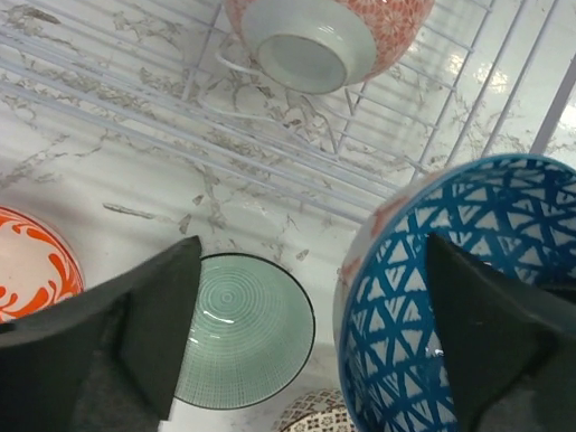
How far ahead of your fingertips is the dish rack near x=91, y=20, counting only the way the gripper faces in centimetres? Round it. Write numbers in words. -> eighteen centimetres
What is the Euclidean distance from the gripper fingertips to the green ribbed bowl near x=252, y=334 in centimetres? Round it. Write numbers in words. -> twenty-one centimetres
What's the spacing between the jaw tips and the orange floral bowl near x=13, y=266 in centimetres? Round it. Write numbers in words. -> twenty-five centimetres
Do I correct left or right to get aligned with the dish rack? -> left
